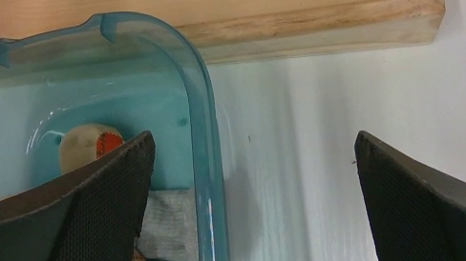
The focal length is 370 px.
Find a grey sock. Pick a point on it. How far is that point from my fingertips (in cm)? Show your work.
Where the fingertips would meet: at (253, 140), depth ≈ 14.9 cm
Grey sock: at (169, 234), depth ≈ 27.3 cm
Forward = object depth − fingertip depth = 27.3 − 14.9 = 12.4 cm
Right of the fingertips ≈ -6.3 cm
Down from the fingertips ≈ 8.7 cm
Straight-line distance = √(forward² + right² + down²) = √(12.4² + (-6.3)² + 8.7²) = 16.4 cm
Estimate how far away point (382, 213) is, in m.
0.118
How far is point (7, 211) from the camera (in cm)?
7.5
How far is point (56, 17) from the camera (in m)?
0.374
